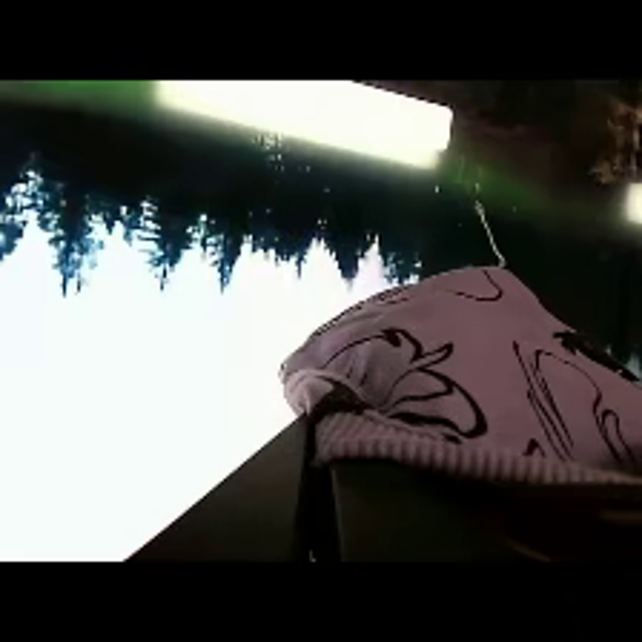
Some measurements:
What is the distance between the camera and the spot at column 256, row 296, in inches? approx. 13.8 in
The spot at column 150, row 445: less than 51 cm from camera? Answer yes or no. yes
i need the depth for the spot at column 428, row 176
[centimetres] approx. 38.1 cm
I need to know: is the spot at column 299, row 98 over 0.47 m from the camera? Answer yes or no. no
